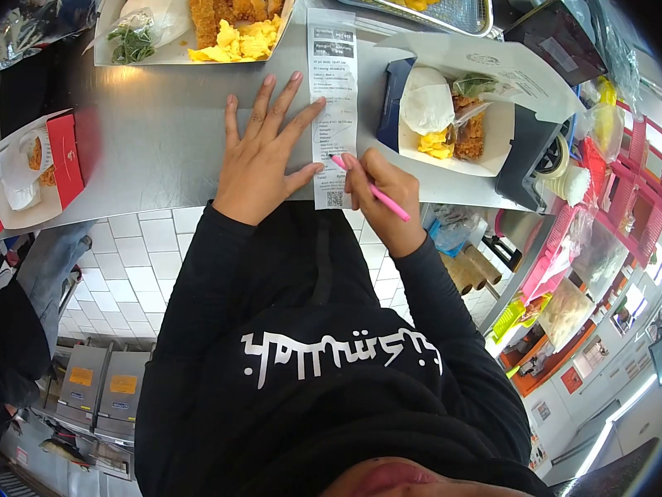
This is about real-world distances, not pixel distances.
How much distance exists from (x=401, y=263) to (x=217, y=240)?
21.7 cm

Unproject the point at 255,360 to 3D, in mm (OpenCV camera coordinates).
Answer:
(-68, 103, 210)

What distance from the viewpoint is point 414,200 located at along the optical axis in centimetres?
25.1

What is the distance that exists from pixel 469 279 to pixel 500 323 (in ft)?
1.813

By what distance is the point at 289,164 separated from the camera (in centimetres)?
29.4

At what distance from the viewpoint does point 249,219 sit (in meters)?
0.241

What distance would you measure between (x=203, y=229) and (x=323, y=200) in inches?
6.22

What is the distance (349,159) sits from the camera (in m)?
0.235

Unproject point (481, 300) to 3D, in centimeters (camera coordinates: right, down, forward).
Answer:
(168.6, 55.9, 245.6)

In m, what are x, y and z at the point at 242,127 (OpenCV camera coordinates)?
(-0.098, -0.136, 0.251)

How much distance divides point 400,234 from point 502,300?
2.787ft

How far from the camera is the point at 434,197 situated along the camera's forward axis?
37.6 cm

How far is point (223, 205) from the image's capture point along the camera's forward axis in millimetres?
234

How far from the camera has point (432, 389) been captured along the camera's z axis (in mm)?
200

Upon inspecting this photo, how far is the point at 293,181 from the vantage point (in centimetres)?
27.5

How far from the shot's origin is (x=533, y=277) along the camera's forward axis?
2.246 ft

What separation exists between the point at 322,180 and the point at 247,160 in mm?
107
